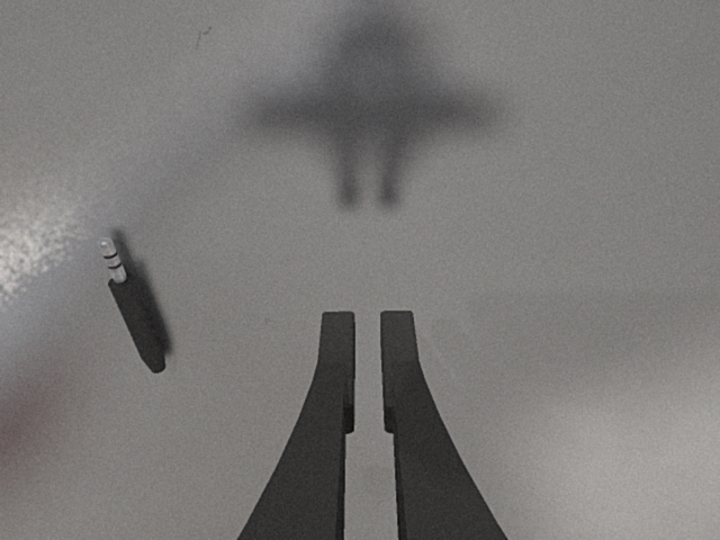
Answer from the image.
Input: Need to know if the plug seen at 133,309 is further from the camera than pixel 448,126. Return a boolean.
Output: True
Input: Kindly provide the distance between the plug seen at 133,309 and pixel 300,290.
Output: 4.9 cm
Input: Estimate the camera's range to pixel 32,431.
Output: 19.1 cm
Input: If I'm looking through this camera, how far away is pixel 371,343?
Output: 15.9 cm
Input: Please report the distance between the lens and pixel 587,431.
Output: 18.5 cm
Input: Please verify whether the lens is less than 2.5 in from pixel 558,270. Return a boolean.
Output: False
